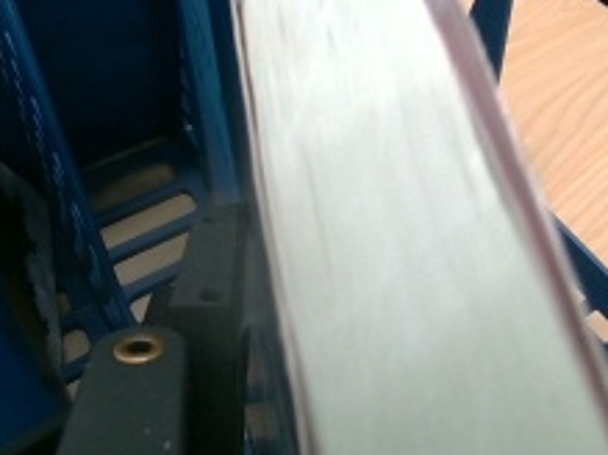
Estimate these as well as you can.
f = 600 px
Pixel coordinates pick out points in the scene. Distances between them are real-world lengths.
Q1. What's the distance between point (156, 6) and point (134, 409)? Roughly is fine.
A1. 26cm.

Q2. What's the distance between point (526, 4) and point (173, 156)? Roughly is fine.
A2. 31cm.

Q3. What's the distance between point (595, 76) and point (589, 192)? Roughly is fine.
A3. 11cm.

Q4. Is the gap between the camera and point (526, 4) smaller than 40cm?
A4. No.

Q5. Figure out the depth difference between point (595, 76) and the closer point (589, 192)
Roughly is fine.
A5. 6cm.

